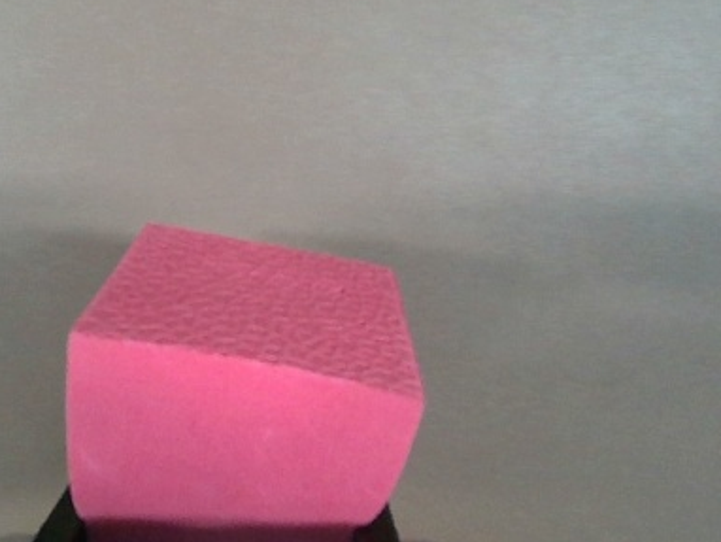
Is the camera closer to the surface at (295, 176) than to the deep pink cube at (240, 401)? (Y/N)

N

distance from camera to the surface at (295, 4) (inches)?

around 9.0 in

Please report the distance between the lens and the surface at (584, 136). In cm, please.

around 25.4 cm

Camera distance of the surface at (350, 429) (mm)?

around 124 mm

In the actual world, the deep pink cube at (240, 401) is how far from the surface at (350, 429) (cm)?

around 1.9 cm

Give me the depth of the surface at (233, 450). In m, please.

around 0.125 m

